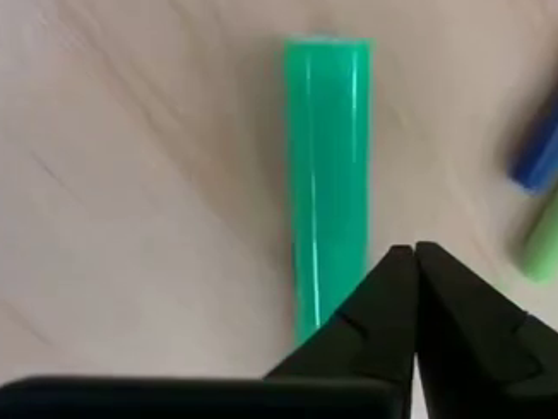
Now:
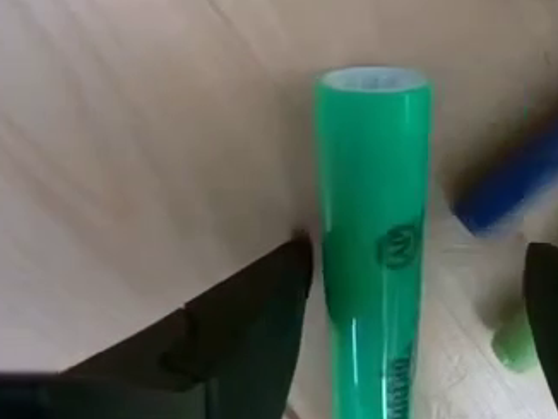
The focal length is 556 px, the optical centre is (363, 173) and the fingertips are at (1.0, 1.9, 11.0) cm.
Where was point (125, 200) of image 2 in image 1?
[229, 143]
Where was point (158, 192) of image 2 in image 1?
[255, 136]
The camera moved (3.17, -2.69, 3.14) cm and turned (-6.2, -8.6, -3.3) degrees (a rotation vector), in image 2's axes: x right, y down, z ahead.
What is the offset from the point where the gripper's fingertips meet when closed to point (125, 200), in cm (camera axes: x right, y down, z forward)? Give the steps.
Match in image 1: (229, 143)
Lens distortion: small
Without the rotation = (229, 143) rotated by (6.2, 8.6, 3.3) degrees = (317, 78)
Disparity in x = 317 - 125 = 192 px
Pixels from centre = 317 - 363 = -46 px
Depth = (focal length * move right - pixels from centre * move ahead) / disparity = (556 * 3.17 - (-46) * 3.14) / 192 = (1762.52 - (-144.44)) / 192 = 1906.96 / 192 = 9.9 cm
Right of the camera = (x - centre x) * depth / focal length = (125 - 363) * 9.9 / 556 = -4.2 cm
Down from the camera = (y - centre y) * depth / focal length = (200 - 173) * 9.9 / 556 = 0.5 cm
From the fingertips = (right, down, depth) - fingertips = (-4.2, 0.5, 9.9) - (1.0, 1.9, 11.0) = (-5.2, -1.4, -1.1) cm
Would closing now pinch that exact spot? no
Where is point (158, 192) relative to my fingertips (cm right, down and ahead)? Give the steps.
Match in image 1: (255, 136)
Lens distortion: small
Without the rotation = (255, 136) rotated by (6.2, 8.6, 3.3) degrees = (343, 72)
Disparity in x = 343 - 158 = 185 px
Pixels from centre = 343 - 363 = -20 px
Depth = (focal length * move right - pixels from centre * move ahead) / disparity = (556 * 3.17 - (-20) * 3.14) / 185 = (1762.52 - (-62.8)) / 185 = 1825.32 / 185 = 9.9 cm
Right of the camera = (x - centre x) * depth / focal length = (158 - 363) * 9.9 / 556 = -3.7 cm
Down from the camera = (y - centre y) * depth / focal length = (192 - 173) * 9.9 / 556 = 0.3 cm
From the fingertips = (right, down, depth) - fingertips = (-3.7, 0.3, 9.9) - (1.0, 1.9, 11.0) = (-4.7, -1.6, -1.1) cm
Would closing now pinch that exact spot? no
